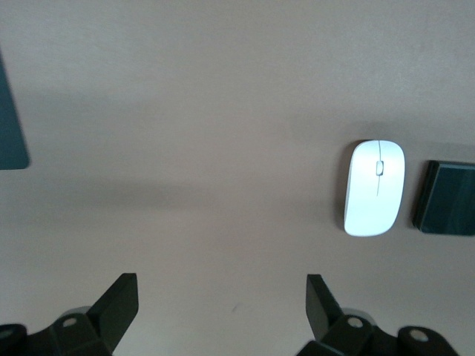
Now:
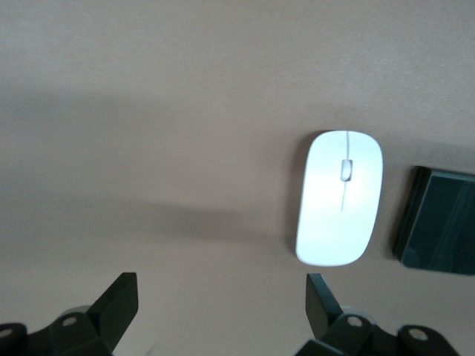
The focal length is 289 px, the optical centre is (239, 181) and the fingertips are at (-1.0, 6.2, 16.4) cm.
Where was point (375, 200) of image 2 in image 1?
[400, 188]
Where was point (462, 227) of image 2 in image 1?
[464, 202]
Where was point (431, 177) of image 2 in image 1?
[439, 168]
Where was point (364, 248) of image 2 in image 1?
[392, 223]
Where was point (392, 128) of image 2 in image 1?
[410, 135]
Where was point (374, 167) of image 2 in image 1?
[399, 165]
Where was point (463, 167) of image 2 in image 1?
[464, 159]
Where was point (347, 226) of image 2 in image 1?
[381, 207]
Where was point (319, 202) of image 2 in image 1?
[361, 191]
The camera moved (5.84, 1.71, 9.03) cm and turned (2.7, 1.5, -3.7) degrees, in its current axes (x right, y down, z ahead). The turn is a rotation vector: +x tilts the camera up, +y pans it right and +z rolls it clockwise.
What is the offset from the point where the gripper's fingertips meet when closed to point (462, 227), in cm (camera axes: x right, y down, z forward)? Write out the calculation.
Match in image 1: (464, 202)
Lens distortion: small, but there's too little parallax to triangulate reliably
Depth by eye ≈ 22.1 cm
Right of the camera ≈ 17.2 cm
Down from the camera ≈ 3.6 cm
Offset = (right, down, depth) - fingertips = (17.2, 3.6, 22.1) - (-1.0, 6.2, 16.4) = (18.2, -2.6, 5.7) cm
Between the fingers? no
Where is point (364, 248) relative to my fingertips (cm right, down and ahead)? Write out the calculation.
Match in image 1: (392, 223)
Lens distortion: small, but there's too little parallax to triangulate reliably
Depth by eye ≈ 21.8 cm
Right of the camera ≈ 9.5 cm
Down from the camera ≈ 5.2 cm
Offset = (right, down, depth) - fingertips = (9.5, 5.2, 21.8) - (-1.0, 6.2, 16.4) = (10.5, -1.0, 5.4) cm
Between the fingers? no
